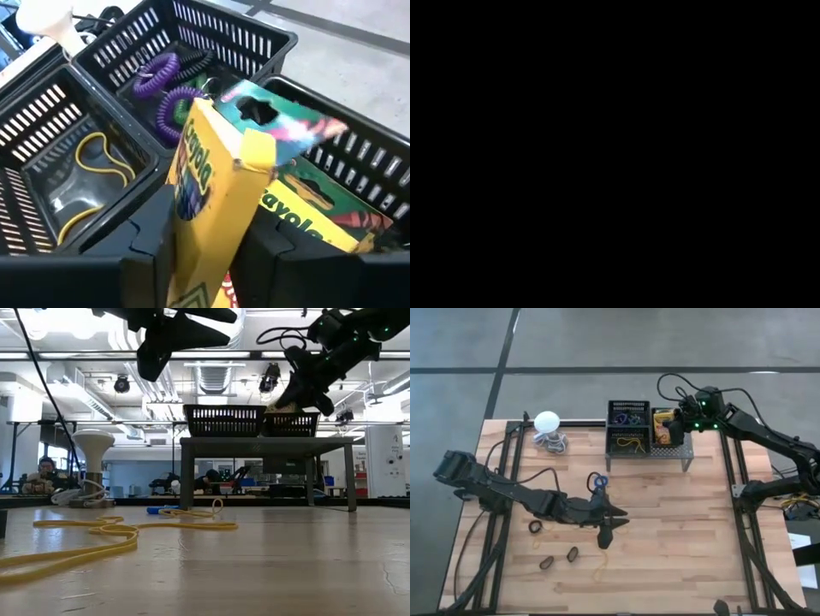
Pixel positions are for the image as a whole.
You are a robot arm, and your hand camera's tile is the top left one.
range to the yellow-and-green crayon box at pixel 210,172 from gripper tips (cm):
3.8
